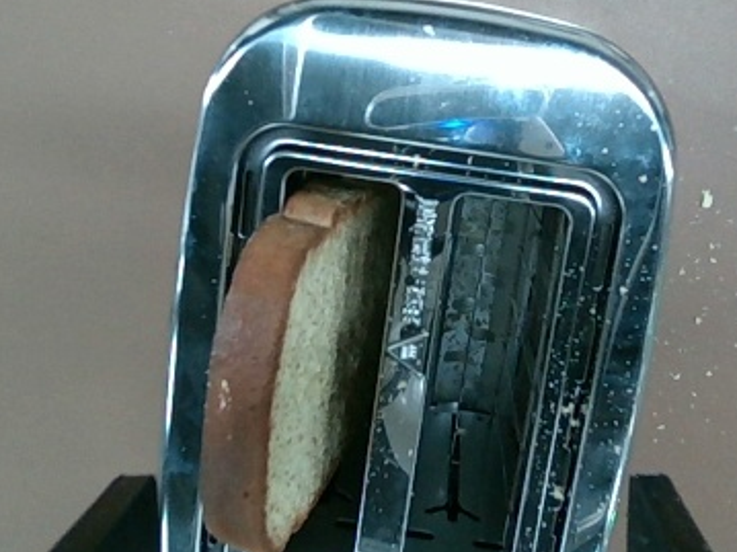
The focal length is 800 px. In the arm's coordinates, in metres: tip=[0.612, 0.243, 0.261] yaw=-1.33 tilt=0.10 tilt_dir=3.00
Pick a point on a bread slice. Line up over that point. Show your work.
Bread slice: at (300, 327)
Going straight down, the gripper lands at: (423, 340)
Gap right in the picture ≈ -0.031 m
Gap up in the picture ≈ 0.015 m
Picture right, in the arm's axes = (cos(yaw), sin(yaw)) = (cos(-1.33), sin(-1.33)) = (0.238, -0.971)
Picture up, in the arm's axes = (-sin(yaw), cos(yaw)) = (0.971, 0.238)
Move = gap right × picture right + gap up × picture up = -0.031 × (0.238, -0.971) + 0.015 × (0.971, 0.238) = (0.007, 0.034) m
Goal = tip + move = (0.612, 0.243) + (0.007, 0.034) = (0.619, 0.277) m
Length of the move = √(0.007² + 0.034²) = 0.035 m
Lined up already (within 0.02 m)? 0.035 ≥ 0.02, so no
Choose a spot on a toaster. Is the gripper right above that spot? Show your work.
Toaster: at (450, 546)
Going straight down, the gripper lands at: (423, 340)
Gap right in the picture ≈ 0.006 m
Gap up in the picture ≈ -0.089 m
Picture right, in the arm's axes = (cos(yaw), sin(yaw)) = (cos(-1.33), sin(-1.33)) = (0.238, -0.971)
Picture up, in the arm's axes = (-sin(yaw), cos(yaw)) = (0.971, 0.238)
Move = gap right × picture right + gap up × picture up = 0.006 × (0.238, -0.971) + (-0.089) × (0.971, 0.238) = (-0.085, -0.027) m
Goal = tip + move = (0.612, 0.243) + (-0.085, -0.027) = (0.527, 0.216) m
Length of the move = √((-0.085)² + (-0.027)²) = 0.089 m
Lined up (within 0.02 m)? 0.089 ≥ 0.02, so no
